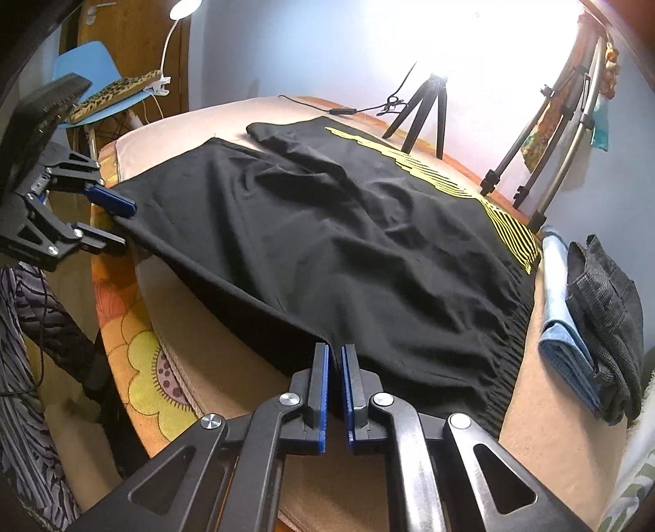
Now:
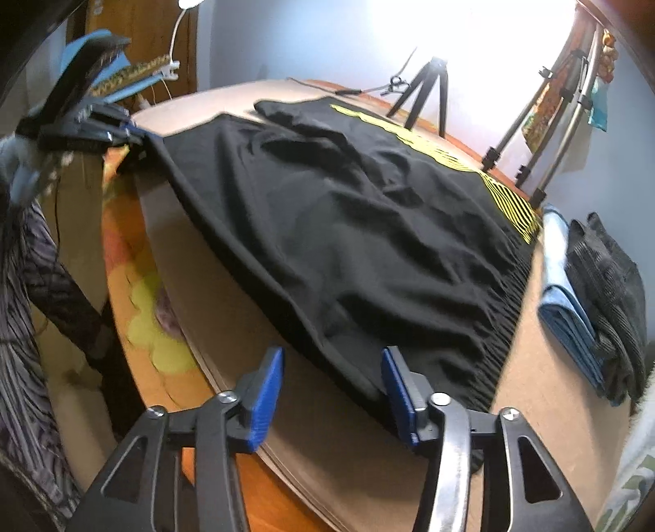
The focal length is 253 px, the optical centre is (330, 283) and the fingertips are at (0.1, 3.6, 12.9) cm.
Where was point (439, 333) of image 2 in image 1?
[444, 388]
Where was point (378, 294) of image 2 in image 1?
[384, 352]
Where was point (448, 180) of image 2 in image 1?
[450, 214]
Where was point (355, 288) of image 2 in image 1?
[361, 348]
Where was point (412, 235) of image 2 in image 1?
[417, 282]
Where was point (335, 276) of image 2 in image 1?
[340, 336]
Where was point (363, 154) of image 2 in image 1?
[363, 189]
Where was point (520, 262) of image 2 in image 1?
[523, 300]
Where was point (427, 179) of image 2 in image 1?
[429, 214]
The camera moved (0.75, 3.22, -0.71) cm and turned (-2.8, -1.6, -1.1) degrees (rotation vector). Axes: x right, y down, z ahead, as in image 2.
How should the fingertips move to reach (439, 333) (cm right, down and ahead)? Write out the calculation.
Same point in image 1: (444, 388)
Lens distortion: too large to triangulate
Depth ≈ 15.4 cm
Right of the camera ≈ 7.2 cm
Down from the camera ≈ 3.3 cm
Offset = (right, down, depth) − fingertips = (7.2, 3.3, 15.4) − (0.1, 3.6, 12.9) = (7.1, -0.3, 2.5) cm
Would closing now pinch that exact spot? no
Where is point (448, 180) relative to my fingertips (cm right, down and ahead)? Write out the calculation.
Same point in image 1: (450, 214)
Lens distortion: too large to triangulate
Depth ≈ 23.9 cm
Right of the camera ≈ 13.0 cm
Down from the camera ≈ -11.3 cm
Offset = (right, down, depth) − fingertips = (13.0, -11.3, 23.9) − (0.1, 3.6, 12.9) = (12.9, -14.9, 11.0) cm
Would closing now pinch that exact spot? no
